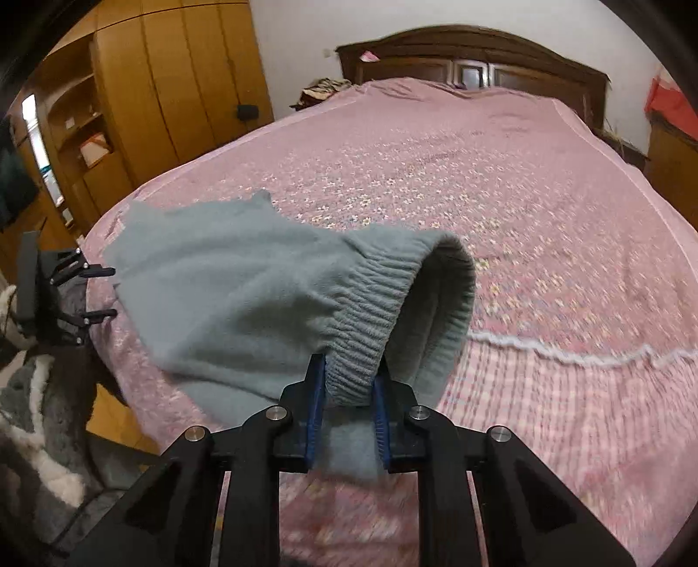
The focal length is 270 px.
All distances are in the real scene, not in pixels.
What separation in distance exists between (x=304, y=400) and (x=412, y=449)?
0.042 meters

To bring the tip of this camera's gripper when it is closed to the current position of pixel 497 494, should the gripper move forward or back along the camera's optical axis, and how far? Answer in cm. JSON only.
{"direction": "back", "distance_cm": 8.0}

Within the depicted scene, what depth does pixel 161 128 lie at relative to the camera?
1.433 metres

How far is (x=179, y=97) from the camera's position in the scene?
1.439 metres

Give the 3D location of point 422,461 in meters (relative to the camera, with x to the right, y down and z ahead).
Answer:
(0.022, 0.048, 0.066)

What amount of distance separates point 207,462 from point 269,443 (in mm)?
21

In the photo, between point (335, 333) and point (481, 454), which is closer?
point (481, 454)

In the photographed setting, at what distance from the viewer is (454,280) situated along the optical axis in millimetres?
152

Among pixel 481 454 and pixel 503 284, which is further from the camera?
pixel 503 284

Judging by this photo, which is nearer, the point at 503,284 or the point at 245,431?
the point at 245,431

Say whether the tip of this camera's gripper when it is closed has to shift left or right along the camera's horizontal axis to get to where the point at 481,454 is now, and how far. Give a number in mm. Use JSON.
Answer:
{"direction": "right", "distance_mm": 40}

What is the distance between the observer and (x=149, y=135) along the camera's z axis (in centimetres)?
136.5

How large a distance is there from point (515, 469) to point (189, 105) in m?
2.632

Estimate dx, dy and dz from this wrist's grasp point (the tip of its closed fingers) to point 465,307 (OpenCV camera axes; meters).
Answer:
(0.072, -0.030, 0.026)

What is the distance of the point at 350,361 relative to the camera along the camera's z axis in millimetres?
114

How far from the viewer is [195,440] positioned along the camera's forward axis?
66 millimetres

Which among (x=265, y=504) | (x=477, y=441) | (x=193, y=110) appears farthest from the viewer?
(x=193, y=110)

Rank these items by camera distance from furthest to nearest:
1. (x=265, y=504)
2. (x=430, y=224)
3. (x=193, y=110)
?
(x=193, y=110) → (x=430, y=224) → (x=265, y=504)

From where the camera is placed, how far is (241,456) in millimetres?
62

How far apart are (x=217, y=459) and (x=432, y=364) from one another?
0.426ft

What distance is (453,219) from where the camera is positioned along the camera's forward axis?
30.8 cm

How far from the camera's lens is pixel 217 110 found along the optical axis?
1862 millimetres

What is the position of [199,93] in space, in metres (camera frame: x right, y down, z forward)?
(-1.282, -1.763, 1.596)

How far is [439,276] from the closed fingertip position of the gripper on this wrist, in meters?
0.075

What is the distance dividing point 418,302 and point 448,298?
0.81 inches

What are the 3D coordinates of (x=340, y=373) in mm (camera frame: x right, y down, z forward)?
(-3, 34, 114)
